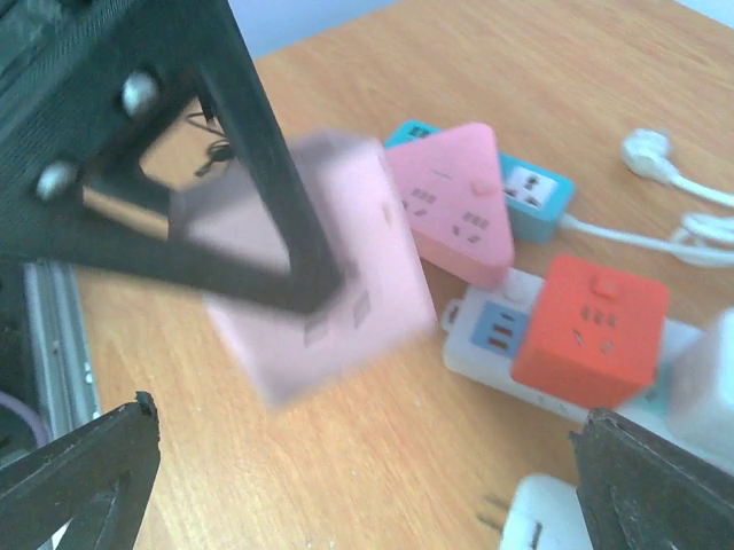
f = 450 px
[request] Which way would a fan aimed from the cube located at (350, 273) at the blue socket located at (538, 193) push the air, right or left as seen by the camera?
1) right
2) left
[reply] 1
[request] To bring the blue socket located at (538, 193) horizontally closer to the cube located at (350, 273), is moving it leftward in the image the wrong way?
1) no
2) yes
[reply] 1
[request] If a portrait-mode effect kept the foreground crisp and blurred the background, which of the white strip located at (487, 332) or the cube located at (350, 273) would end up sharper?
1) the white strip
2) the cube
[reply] 2
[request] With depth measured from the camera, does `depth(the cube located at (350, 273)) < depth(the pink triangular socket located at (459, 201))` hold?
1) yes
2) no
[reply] 1
